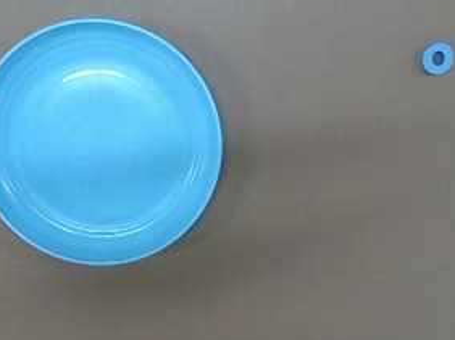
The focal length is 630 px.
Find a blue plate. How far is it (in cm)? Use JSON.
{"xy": [97, 139], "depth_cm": 51.3}
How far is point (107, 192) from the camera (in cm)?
52.3
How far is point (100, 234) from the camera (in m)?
0.528
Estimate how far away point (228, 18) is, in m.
0.493
